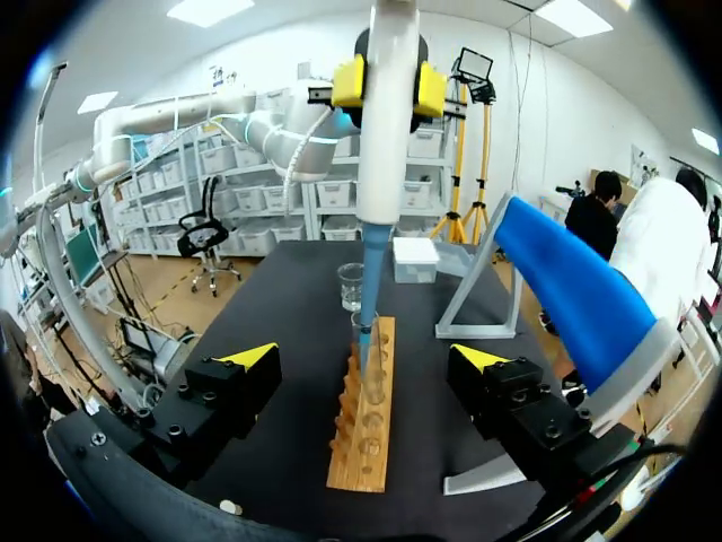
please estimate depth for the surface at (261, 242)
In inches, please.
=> 81.4 inches
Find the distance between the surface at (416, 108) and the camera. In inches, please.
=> 4.1 inches
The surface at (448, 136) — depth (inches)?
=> 70.2 inches
